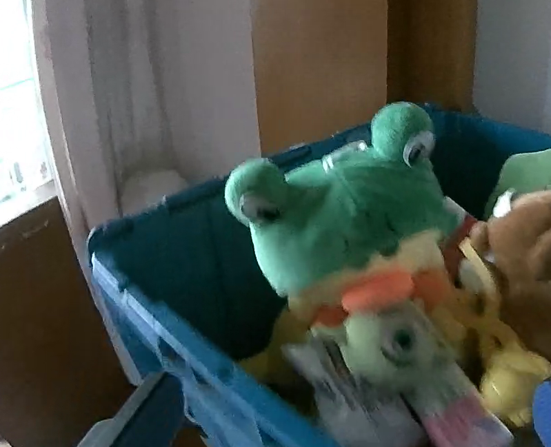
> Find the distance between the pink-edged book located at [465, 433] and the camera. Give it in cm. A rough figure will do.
About 22 centimeters.
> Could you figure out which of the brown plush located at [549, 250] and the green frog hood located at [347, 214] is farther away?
The brown plush.
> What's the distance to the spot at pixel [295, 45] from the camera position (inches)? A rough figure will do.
About 29 inches.
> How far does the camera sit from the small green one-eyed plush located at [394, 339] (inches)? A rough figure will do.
About 10 inches.
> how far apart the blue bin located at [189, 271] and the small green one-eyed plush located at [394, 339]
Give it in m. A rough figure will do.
About 0.21 meters.
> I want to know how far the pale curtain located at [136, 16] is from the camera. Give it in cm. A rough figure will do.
About 114 centimeters.
